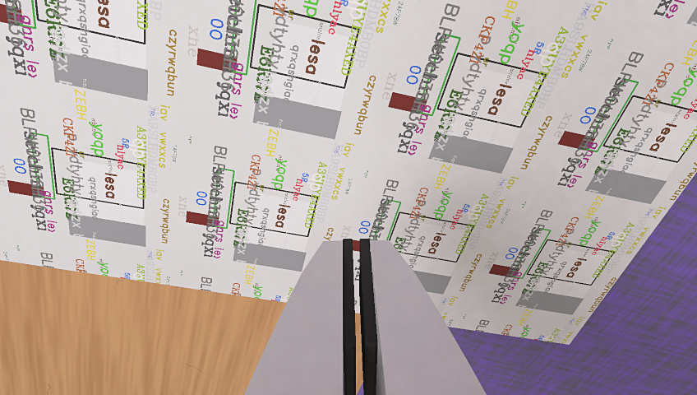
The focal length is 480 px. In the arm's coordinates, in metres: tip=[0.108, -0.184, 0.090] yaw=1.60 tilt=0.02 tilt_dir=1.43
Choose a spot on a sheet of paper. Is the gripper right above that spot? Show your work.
Sheet of paper: pixel (349, 143)
Where the gripper would land: (347, 127)
Error right in the image ≈ 0.001 m
Error up in the image ≈ -0.007 m
Image right, in the arm's axes = (cos(yaw), sin(yaw)) = (cos(1.60), sin(1.60)) = (-0.029, 1.000)
Image up, in the arm's axes = (-sin(yaw), cos(yaw)) = (-1.000, -0.029)
Move = error right × image right + error up × image up = 0.001 × (-0.029, 1.000) + (-0.007) × (-1.000, -0.029) = (0.007, 0.001) m
Target = tip + move = (0.108, -0.184) + (0.007, 0.001) = (0.115, -0.183) m
Length of the move = √(0.007² + 0.001²) = 0.007 m
Lined up (within 0.02 m)? 0.007 < 0.02, so yes
